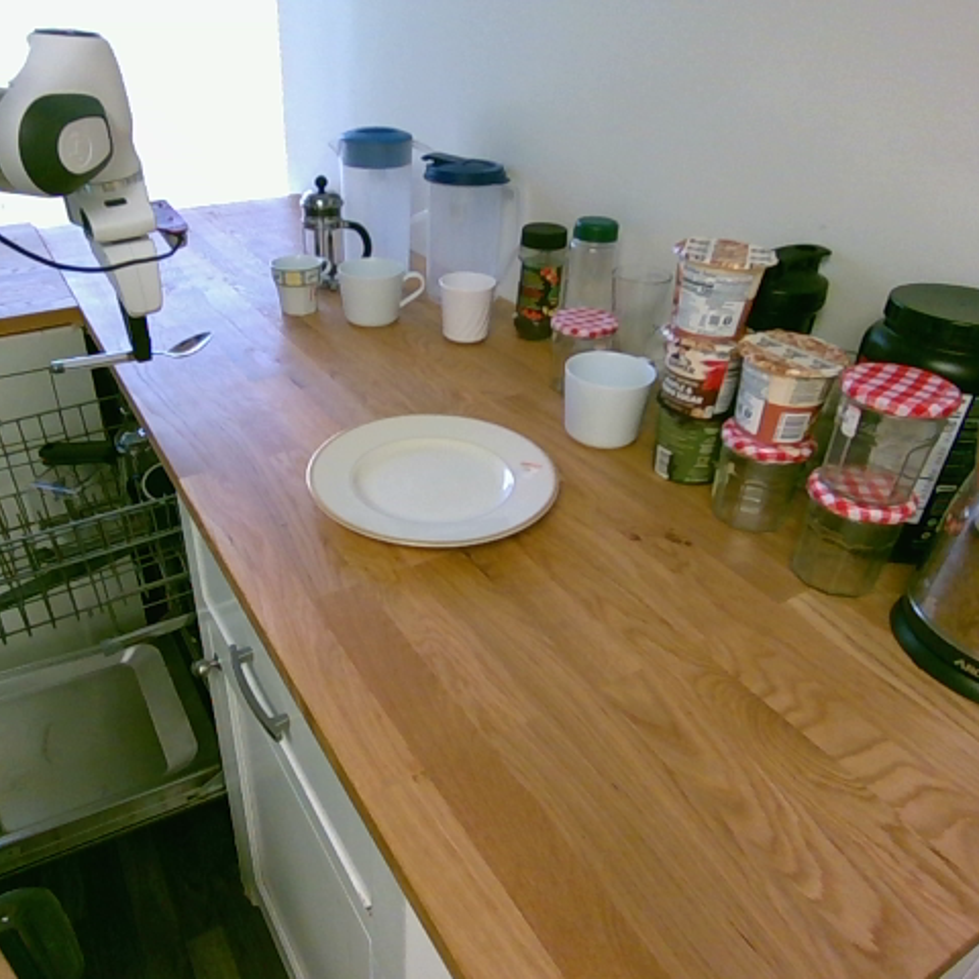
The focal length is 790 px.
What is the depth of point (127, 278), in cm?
80.5
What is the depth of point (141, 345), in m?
0.944
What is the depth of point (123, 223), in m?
0.786
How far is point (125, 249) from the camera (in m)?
0.798
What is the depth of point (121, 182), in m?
0.802
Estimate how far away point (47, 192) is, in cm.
72.7
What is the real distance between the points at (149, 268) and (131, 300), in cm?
3.9
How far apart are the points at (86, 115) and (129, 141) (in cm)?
8.4
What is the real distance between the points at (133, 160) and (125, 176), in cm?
1.9
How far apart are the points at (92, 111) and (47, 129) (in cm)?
5.1
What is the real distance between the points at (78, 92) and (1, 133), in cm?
8.0
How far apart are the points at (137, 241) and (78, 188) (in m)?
0.080
